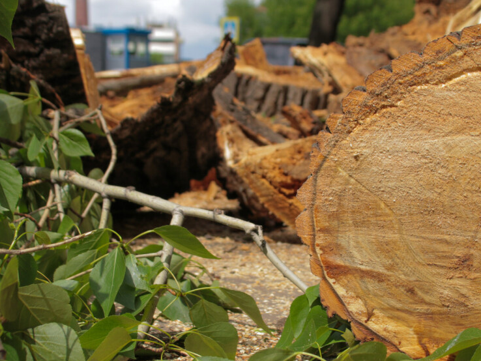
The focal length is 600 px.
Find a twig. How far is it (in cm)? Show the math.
Position in the image: (166, 208)
Edges: (23, 167), (305, 284)
Span in pixels = √((305 - 23)² + (284 - 167)²) = 305 px
True span ≈ 40.8 cm
Depth = focal length · true span / span in pixels = 600 · 40.8 / 305 = 80.3 cm
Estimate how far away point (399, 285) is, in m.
0.701
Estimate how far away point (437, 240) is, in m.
0.687
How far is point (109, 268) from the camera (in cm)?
67.3
